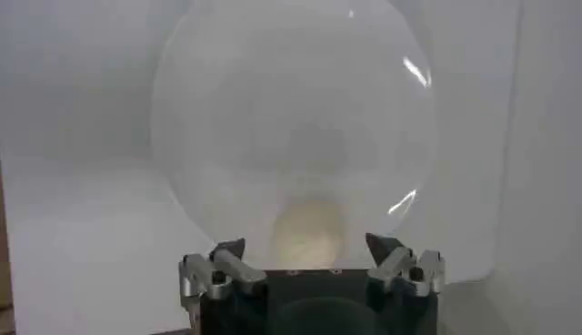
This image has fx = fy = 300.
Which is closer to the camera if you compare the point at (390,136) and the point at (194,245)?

the point at (194,245)

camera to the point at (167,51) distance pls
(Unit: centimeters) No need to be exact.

approx. 27cm

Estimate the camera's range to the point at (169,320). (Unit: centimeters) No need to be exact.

approx. 31cm

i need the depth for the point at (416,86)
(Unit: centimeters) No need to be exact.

approx. 36cm

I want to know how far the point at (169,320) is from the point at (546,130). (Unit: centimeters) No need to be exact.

approx. 50cm

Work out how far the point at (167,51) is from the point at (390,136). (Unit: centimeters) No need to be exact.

approx. 26cm

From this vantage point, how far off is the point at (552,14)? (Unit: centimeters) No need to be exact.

approx. 37cm

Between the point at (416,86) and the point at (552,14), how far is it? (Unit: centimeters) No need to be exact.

approx. 20cm

